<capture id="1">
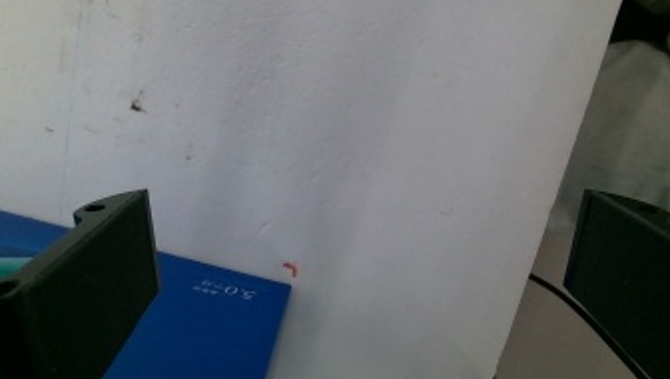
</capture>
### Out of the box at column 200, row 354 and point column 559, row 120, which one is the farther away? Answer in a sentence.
From the camera's viewpoint, the farther of the box at column 200, row 354 and point column 559, row 120 is point column 559, row 120.

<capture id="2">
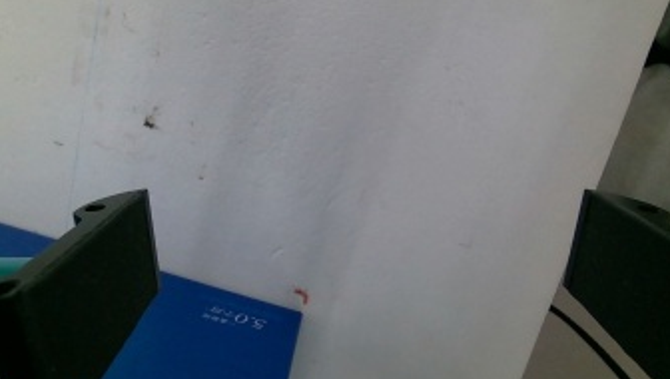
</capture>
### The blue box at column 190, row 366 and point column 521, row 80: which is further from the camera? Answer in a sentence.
Between the blue box at column 190, row 366 and point column 521, row 80, the more distant from the lens is point column 521, row 80.

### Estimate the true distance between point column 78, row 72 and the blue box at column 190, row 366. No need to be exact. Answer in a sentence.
The distance separating point column 78, row 72 and the blue box at column 190, row 366 is roughly 18 cm.

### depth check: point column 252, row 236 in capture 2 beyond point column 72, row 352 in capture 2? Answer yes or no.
Yes

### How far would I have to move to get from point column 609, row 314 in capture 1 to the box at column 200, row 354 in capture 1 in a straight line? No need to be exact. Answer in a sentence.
The box at column 200, row 354 in capture 1 lies at a distance from point column 609, row 314 in capture 1 of about 16 cm.

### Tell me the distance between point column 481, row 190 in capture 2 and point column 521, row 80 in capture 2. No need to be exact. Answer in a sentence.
distance from point column 481, row 190 in capture 2 to point column 521, row 80 in capture 2 is roughly 6 cm

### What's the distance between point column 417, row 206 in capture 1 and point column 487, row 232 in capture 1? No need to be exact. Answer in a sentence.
Going straight from point column 417, row 206 in capture 1 to point column 487, row 232 in capture 1 covers 5 cm.

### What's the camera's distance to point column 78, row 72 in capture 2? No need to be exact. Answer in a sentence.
Point column 78, row 72 in capture 2 has a depth from the camera of 24 cm.

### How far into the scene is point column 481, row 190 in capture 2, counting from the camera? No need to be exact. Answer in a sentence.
The estimated depth of point column 481, row 190 in capture 2 from the camera is 25 cm.

